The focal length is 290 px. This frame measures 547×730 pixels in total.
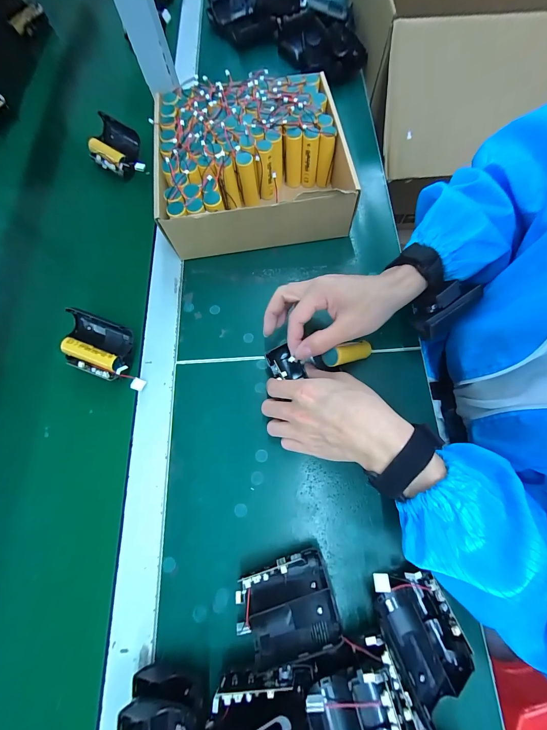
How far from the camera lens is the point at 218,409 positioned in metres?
0.343

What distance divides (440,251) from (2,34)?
3.126ft

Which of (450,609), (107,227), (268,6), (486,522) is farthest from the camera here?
(107,227)

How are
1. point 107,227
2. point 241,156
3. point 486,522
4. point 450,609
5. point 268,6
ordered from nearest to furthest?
point 486,522 → point 450,609 → point 241,156 → point 268,6 → point 107,227

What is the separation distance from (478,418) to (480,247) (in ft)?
0.546

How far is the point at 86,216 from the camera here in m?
0.828

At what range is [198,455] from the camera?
12.79 inches

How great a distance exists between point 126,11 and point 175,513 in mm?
593

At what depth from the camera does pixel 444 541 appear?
19.6cm

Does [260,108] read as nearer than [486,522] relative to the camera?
No

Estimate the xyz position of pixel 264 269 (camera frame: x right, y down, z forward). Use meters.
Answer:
(-0.010, -0.129, 0.390)

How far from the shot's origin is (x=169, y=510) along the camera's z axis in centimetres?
30.9

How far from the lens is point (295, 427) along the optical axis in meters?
0.275

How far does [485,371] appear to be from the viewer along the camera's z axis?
0.265m

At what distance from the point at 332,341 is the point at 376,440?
9.6cm

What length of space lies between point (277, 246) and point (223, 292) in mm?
99

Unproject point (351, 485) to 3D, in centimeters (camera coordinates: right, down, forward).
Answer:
(8.3, 12.6, 30.4)

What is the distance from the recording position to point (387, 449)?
22.7 centimetres

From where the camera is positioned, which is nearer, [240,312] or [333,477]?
[333,477]

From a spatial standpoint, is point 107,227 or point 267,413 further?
point 107,227

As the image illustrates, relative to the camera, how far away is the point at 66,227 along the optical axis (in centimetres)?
79.2

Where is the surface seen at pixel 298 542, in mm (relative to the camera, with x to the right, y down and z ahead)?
(27, 178, 295)

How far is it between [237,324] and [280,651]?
12.57 inches
